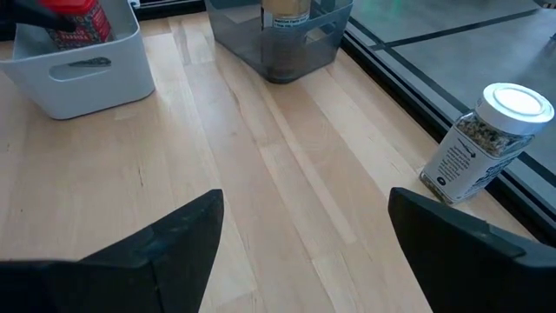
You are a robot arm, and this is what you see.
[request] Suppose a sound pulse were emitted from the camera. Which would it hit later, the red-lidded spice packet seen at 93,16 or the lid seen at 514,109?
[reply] the red-lidded spice packet
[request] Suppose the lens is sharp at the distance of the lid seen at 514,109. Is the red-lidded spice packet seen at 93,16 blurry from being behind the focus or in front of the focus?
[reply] behind the focus
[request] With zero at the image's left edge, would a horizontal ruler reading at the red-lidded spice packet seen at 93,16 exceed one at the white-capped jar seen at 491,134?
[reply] no
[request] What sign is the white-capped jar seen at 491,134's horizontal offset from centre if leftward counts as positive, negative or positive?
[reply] negative
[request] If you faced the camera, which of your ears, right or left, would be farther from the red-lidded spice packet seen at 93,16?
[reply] left
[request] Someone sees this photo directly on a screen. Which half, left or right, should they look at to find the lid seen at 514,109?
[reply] right
